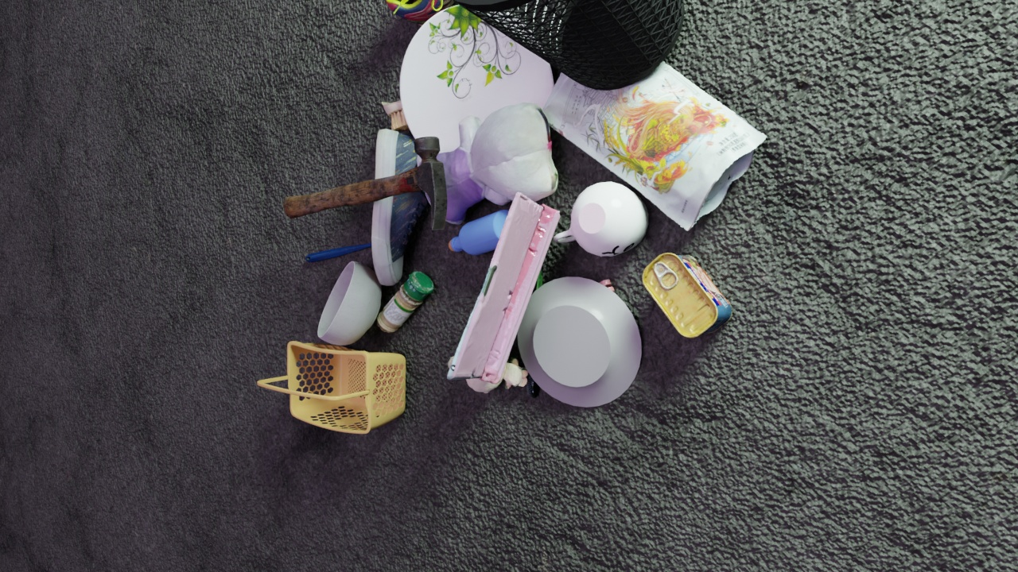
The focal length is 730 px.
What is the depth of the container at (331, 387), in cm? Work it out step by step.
Endpoints: (257, 381), (406, 400)
Real span ≈ 23.0 cm
Apparent span = √((406 − 257)² + (400 − 381)²) = 150 px
Depth = focal length × real span ÷ apparent span = 730 × 23.0 ÷ 150 = 111.9 cm
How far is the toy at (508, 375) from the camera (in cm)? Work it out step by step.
Endpoints: (450, 369), (526, 369)
Real span ≈ 10.7 cm
Apparent span = 526 − 450 = 76 px
Depth = focal length × real span ÷ apparent span = 730 × 10.7 ÷ 76 = 102.8 cm
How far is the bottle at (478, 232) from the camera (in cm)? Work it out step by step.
Endpoints: (449, 245), (503, 225)
Real span ≈ 8.1 cm
Apparent span = √((503 − 449)² + (245 − 225)²) = 58 px
Depth = focal length × real span ÷ apparent span = 730 × 8.1 ÷ 58 = 101.9 cm
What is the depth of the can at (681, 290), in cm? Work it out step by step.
Endpoints: (657, 255), (714, 330)
Real span ≈ 10.7 cm
Apparent span = √((714 − 657)² + (330 − 255)²) = 94 px
Depth = focal length × real span ÷ apparent span = 730 × 10.7 ÷ 94 = 83.1 cm
